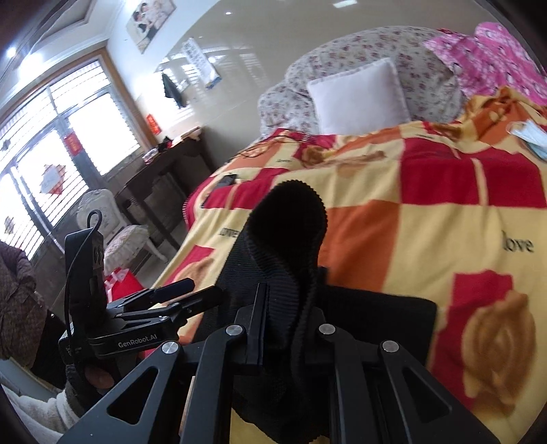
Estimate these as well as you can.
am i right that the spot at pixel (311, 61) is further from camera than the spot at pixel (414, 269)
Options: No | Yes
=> Yes
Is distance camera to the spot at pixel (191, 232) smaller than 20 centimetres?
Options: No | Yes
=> No
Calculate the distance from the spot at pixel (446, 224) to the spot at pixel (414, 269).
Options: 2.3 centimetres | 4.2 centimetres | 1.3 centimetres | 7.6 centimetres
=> 7.6 centimetres
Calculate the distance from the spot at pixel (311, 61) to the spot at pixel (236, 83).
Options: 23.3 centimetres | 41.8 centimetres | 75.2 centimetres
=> 75.2 centimetres
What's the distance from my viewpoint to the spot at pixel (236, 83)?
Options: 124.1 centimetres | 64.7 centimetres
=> 124.1 centimetres
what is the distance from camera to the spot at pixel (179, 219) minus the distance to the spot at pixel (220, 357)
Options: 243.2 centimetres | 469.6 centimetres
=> 243.2 centimetres
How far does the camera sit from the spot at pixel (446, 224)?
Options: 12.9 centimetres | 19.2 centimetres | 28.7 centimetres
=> 19.2 centimetres
